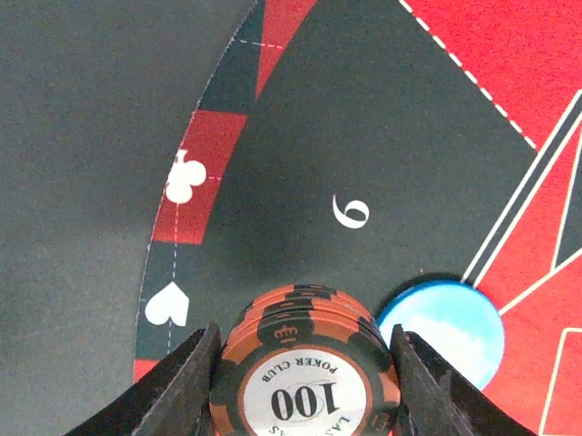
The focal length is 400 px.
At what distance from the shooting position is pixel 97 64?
12.0 centimetres

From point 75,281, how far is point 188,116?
6.5 cm

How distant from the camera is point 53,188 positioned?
0.126 m

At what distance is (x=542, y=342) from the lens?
14.5 centimetres

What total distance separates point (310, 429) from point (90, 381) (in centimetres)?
9.3

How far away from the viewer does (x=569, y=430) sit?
0.153m

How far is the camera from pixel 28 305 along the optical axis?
13.2cm

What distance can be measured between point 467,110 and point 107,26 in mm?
114

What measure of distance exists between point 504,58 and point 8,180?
0.527ft

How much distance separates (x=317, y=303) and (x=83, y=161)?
0.088 m

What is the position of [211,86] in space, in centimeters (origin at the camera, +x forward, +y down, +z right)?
(12.2, -4.0, -2.4)

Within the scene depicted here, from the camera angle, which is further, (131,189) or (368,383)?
(131,189)

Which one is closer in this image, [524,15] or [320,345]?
[320,345]

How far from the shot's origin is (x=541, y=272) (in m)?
0.140

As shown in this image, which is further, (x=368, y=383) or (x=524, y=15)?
(x=524, y=15)

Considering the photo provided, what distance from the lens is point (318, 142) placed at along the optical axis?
0.126 meters

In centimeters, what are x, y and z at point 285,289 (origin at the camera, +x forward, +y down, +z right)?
(9.4, 1.7, -0.1)

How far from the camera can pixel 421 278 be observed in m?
0.137

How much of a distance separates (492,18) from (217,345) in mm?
126

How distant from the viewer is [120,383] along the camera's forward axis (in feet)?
0.455

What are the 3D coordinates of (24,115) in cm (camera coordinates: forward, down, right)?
(12.1, -3.1, -8.0)
